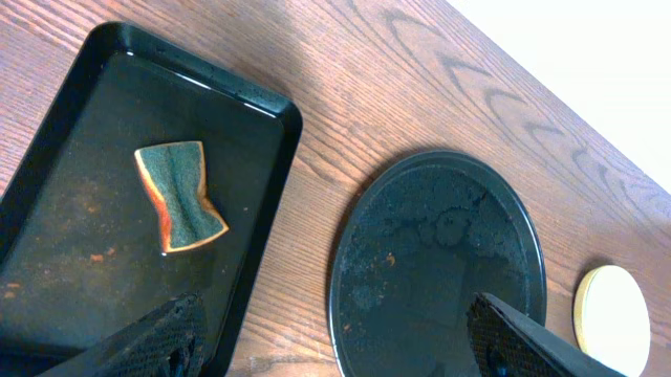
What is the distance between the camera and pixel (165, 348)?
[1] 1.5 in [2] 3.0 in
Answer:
[2] 3.0 in
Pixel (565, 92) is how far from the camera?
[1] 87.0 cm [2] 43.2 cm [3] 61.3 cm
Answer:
[3] 61.3 cm
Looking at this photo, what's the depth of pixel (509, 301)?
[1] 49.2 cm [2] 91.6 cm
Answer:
[1] 49.2 cm
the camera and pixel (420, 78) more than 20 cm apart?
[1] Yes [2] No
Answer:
[1] Yes
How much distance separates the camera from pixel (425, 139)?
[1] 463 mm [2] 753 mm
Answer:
[1] 463 mm
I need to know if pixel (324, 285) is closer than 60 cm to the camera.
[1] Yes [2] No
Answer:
[1] Yes
